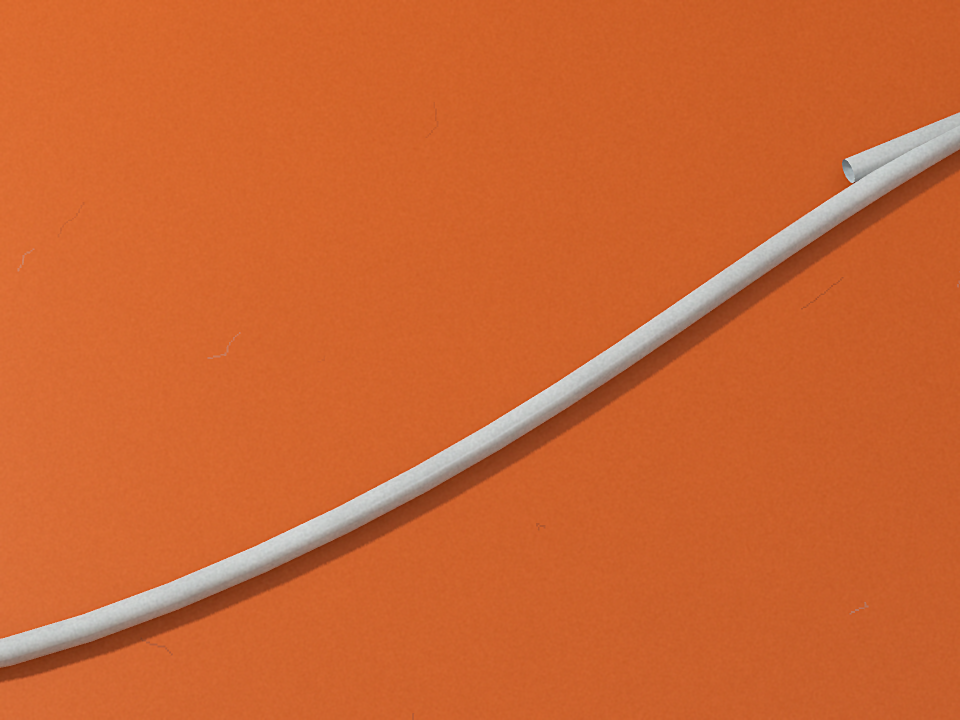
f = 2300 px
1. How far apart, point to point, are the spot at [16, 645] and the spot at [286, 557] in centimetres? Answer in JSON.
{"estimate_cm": 6.3}
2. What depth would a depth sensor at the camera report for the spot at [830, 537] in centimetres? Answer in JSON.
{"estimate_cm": 53.1}
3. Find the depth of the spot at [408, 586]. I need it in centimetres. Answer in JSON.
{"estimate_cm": 52.5}
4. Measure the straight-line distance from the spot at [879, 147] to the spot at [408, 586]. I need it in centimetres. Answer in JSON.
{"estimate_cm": 16.0}
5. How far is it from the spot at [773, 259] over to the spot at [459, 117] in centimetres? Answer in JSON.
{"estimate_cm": 8.7}
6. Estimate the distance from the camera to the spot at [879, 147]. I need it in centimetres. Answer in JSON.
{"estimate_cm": 56.6}
